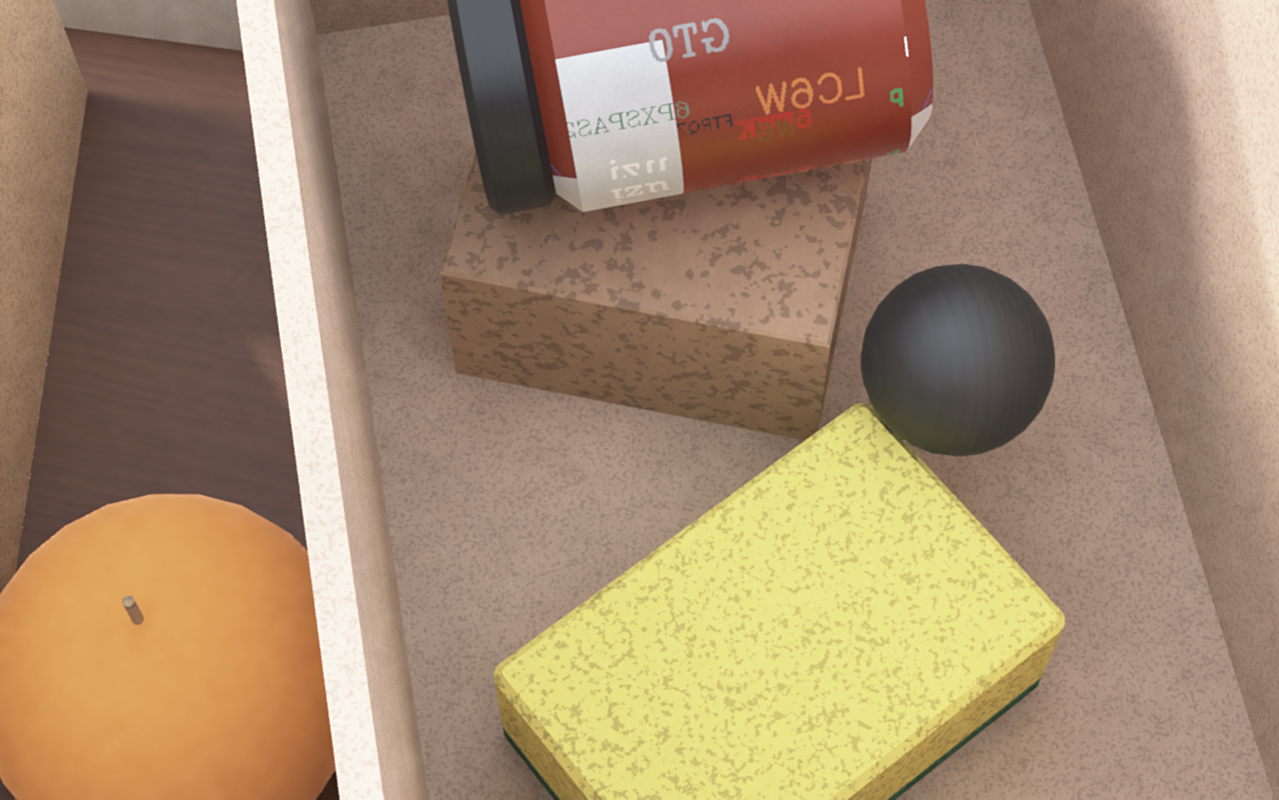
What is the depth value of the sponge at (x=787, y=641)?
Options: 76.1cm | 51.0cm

51.0cm

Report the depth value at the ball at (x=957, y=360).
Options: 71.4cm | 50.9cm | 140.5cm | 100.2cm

50.9cm

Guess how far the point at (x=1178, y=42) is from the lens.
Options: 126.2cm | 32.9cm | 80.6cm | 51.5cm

51.5cm

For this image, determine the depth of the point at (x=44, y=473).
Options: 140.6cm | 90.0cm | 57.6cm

57.6cm

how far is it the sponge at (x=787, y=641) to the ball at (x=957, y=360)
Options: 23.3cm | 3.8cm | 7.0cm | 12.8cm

7.0cm

